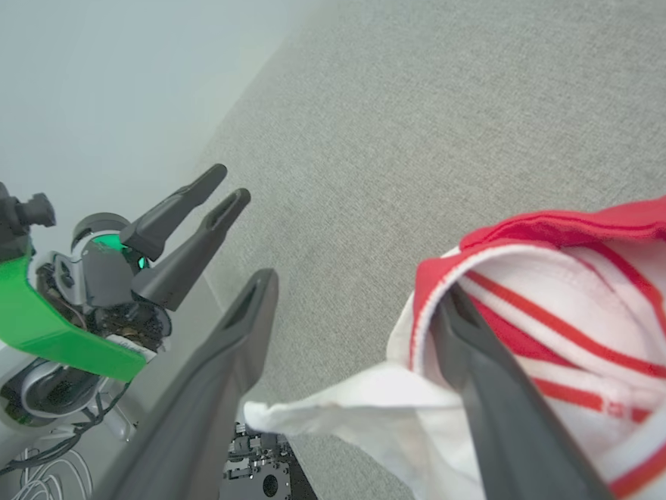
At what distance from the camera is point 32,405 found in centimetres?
21.5

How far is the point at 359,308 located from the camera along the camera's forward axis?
0.25 metres

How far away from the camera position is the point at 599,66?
8.46 inches

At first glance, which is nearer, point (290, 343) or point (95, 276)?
point (95, 276)

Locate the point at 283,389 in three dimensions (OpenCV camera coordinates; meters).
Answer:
(-0.037, 0.104, 0.278)

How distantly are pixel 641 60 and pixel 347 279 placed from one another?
216 millimetres

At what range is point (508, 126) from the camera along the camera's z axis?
225 millimetres

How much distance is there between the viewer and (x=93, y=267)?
223 millimetres

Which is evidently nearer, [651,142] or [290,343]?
[651,142]

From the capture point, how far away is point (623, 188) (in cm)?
18.3

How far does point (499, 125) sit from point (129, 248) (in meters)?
0.24

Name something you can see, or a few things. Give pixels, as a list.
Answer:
- garment (608,317)

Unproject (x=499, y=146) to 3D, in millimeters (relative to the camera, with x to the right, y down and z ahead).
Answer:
(99, -62, 221)

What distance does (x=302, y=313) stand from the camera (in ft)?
0.94

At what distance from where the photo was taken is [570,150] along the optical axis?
0.663 ft

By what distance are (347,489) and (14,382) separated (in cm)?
20.7

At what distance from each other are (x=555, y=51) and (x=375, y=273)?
18.2 cm
